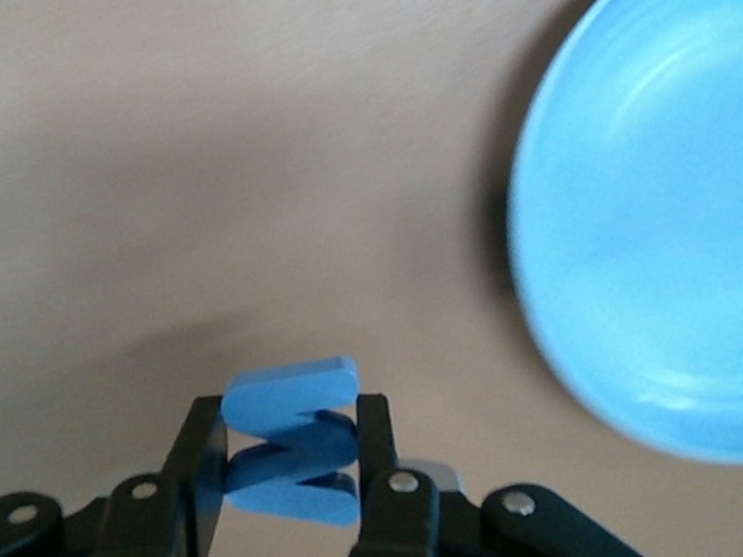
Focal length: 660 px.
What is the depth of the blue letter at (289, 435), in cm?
15.8
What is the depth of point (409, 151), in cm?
23.7
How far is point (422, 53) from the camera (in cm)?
23.2
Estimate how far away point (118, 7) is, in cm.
22.1
